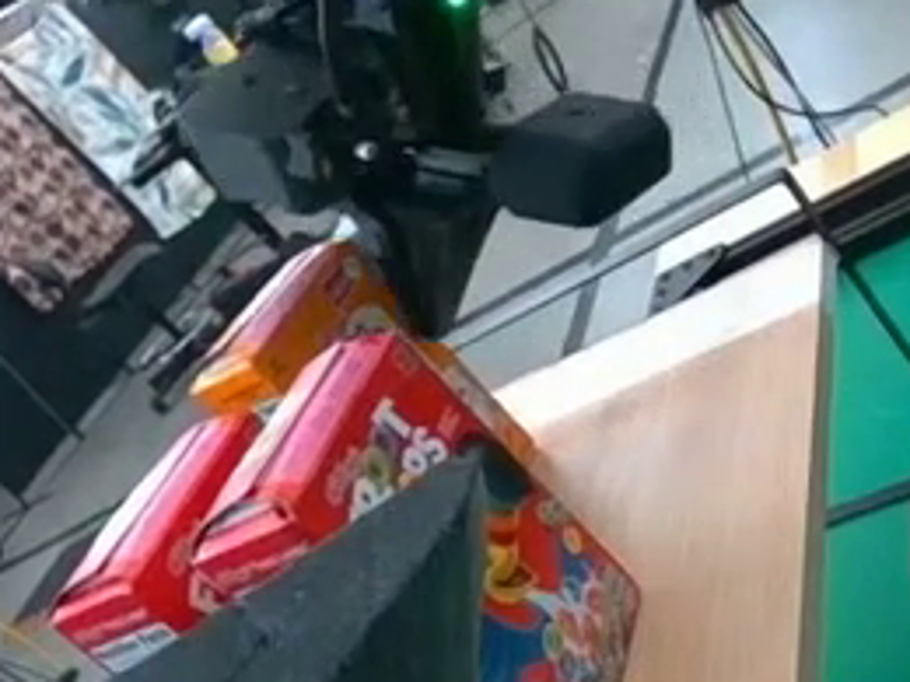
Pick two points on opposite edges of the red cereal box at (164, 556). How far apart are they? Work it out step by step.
Physical span ~ 7.8 cm
Edges: (92, 656), (257, 430)
Apparent span = sqrt((257 - 92)**2 + (656 - 430)**2) = 280 px
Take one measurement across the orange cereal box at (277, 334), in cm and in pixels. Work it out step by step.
Physical span ~ 8.0 cm
Edges: (195, 385), (377, 273)
Apparent span = sqrt((377 - 195)**2 + (385 - 273)**2) = 214 px
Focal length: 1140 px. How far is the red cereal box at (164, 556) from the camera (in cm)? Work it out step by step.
Depth = focal length * physical span / apparent span = 1140 * 7.8 / 280 = 31.8 cm
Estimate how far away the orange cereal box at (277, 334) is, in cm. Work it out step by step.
Depth = focal length * physical span / apparent span = 1140 * 8.0 / 214 = 42.6 cm
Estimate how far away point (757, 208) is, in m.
0.859
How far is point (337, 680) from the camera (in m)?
0.065
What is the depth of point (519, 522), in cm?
33.0
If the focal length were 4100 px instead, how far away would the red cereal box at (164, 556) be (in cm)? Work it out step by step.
Depth = focal length * physical span / apparent span = 4100 * 7.8 / 280 = 114.2 cm
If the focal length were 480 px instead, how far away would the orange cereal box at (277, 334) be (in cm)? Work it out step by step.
Depth = focal length * physical span / apparent span = 480 * 8.0 / 214 = 17.9 cm
